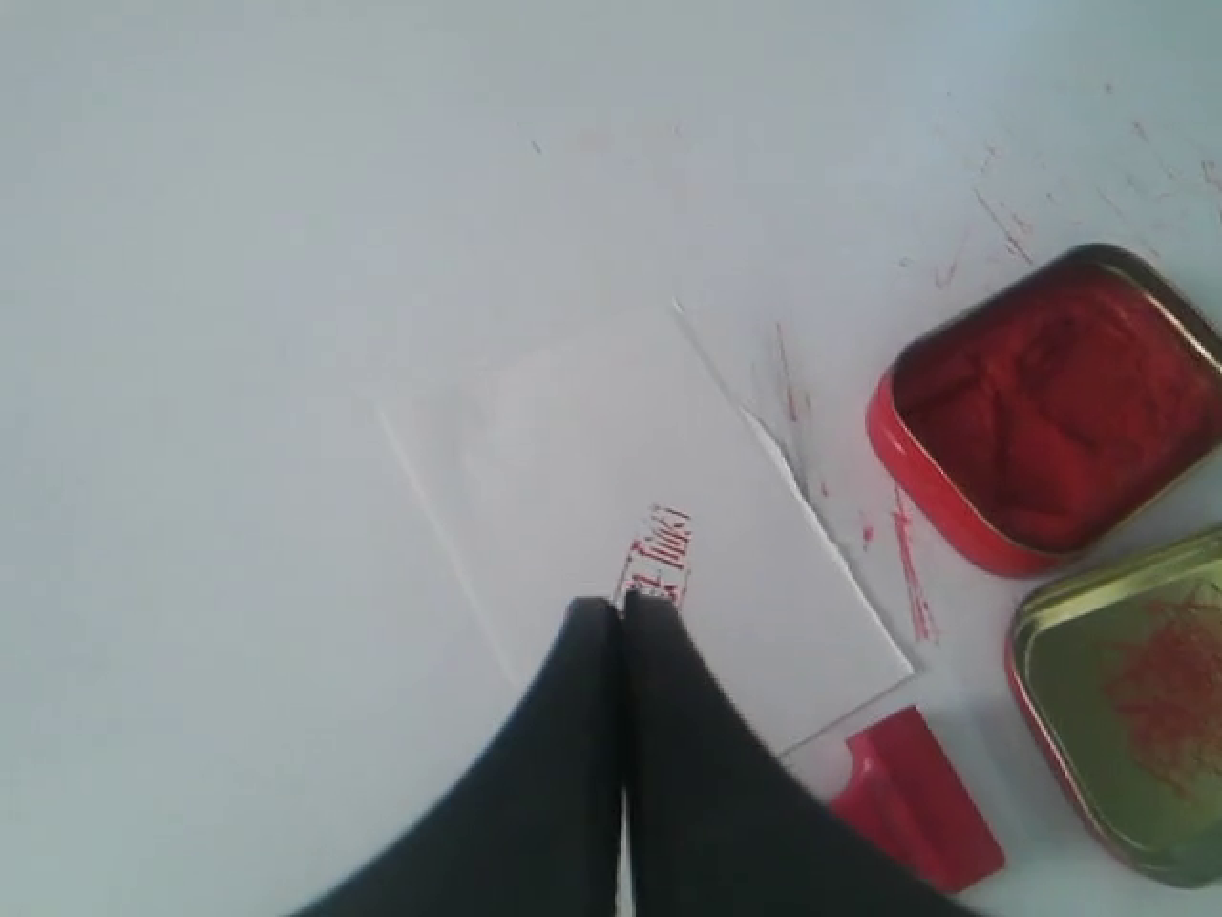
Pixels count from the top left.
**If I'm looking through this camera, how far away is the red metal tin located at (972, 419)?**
It's about 30.8 cm away.

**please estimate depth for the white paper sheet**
About 28.9 cm from the camera.

